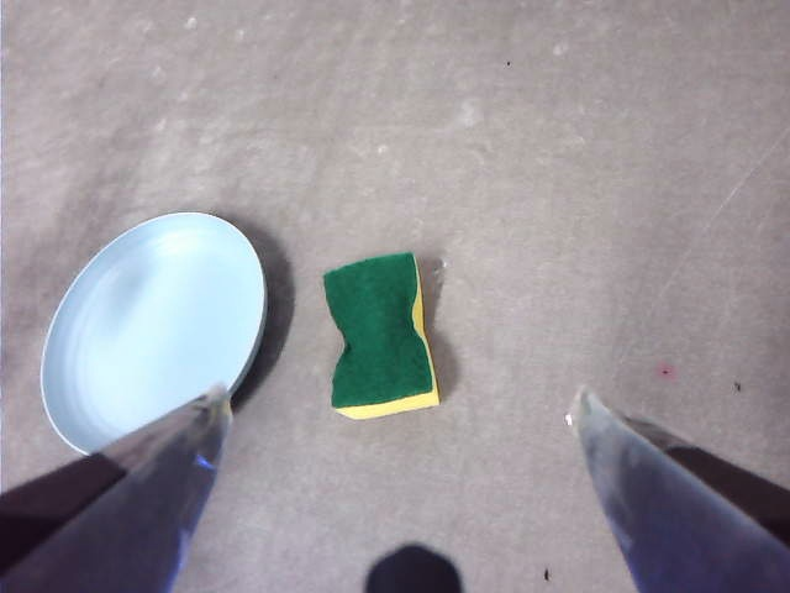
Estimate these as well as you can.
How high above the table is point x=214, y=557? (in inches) 0.0 inches
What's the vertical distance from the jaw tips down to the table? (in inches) 8.7 inches
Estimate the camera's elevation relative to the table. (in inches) 13.7 inches
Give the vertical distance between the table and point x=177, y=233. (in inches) 0.6 inches
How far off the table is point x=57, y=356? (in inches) 0.7 inches
